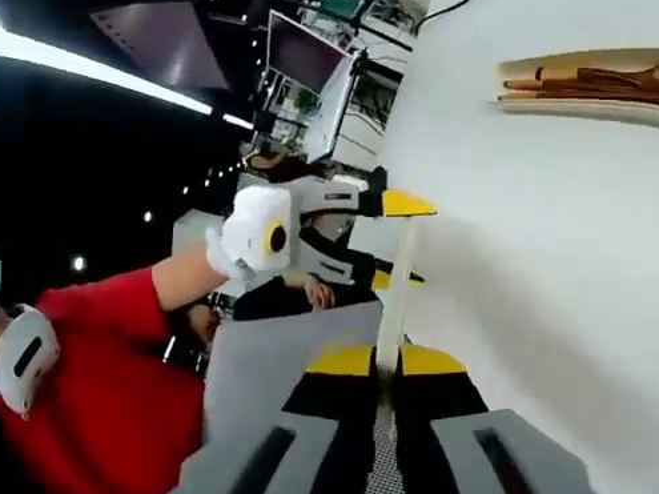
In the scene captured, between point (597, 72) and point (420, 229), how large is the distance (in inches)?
11.23

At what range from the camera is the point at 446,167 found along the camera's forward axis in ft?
1.065

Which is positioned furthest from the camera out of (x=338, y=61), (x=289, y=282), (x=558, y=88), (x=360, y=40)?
(x=360, y=40)

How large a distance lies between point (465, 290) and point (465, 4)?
0.499 metres

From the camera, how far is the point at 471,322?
0.232m

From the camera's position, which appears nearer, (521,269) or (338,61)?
(521,269)

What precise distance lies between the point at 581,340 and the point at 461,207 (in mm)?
195

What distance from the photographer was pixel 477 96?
0.276 metres

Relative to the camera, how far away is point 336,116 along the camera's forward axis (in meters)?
0.591

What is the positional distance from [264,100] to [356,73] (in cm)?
408.0

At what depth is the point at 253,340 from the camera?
371mm

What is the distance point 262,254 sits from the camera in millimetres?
228

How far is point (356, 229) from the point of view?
624 mm

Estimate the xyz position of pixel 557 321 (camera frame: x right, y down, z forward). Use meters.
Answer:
(0.154, 0.058, 0.145)

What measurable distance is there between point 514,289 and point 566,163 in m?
0.112

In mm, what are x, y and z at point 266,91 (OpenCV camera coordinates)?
(-1095, -2428, 3947)

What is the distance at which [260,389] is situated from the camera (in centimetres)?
30.8

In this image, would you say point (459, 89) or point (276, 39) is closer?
point (459, 89)

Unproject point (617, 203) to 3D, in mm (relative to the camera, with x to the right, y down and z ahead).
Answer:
(182, -23, 108)

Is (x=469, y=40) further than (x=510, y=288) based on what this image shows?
Yes

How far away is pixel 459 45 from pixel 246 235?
1.378ft

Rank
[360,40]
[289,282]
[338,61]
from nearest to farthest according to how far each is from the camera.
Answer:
[338,61] < [289,282] < [360,40]

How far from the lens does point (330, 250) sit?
280 mm
